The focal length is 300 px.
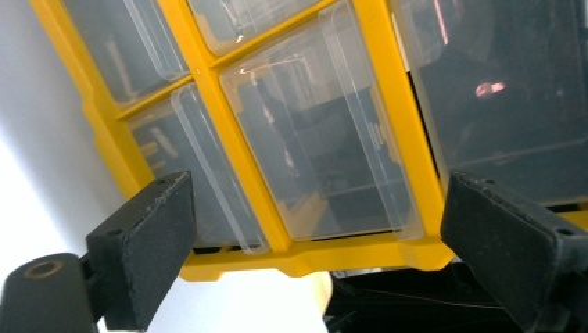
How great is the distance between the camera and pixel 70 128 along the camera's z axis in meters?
0.21

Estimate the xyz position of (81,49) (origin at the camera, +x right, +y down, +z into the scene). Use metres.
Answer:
(-0.144, -0.080, 0.203)

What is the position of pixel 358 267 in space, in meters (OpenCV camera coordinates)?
(0.037, 0.057, 0.172)

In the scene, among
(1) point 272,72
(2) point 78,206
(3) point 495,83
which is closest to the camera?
(3) point 495,83

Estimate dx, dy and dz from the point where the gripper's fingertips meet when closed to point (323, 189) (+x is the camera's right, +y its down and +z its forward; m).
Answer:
(0.008, 0.006, 0.058)

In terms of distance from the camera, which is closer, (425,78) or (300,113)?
(425,78)

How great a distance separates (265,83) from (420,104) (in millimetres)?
78

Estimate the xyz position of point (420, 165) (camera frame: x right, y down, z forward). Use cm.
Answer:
(5.9, 0.0, 13.9)

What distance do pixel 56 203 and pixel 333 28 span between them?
199 mm

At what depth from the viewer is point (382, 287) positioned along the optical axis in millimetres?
1205

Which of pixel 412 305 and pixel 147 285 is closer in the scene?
pixel 147 285

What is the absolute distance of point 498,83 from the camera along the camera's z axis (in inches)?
4.92

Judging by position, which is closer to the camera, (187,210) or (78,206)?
(187,210)

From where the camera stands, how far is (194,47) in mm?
162

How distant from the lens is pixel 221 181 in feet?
0.61

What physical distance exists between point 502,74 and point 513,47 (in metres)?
0.01

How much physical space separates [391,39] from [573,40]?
0.07 m

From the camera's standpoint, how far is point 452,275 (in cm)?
111.6

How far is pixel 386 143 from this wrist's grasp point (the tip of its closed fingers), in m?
0.05

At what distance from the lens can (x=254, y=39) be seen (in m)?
0.15

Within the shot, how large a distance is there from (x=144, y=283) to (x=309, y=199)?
0.12 meters

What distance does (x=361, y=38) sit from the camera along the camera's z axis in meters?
0.13

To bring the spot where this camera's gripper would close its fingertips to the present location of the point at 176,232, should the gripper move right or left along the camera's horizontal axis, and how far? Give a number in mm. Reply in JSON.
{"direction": "left", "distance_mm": 42}

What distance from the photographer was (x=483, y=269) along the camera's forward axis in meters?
0.08

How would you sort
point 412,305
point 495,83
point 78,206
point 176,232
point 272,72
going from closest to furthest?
point 176,232 → point 495,83 → point 272,72 → point 78,206 → point 412,305

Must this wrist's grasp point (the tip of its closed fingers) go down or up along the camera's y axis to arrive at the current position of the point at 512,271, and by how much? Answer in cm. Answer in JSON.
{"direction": "down", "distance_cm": 1.8}

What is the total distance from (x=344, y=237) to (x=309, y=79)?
9.2cm
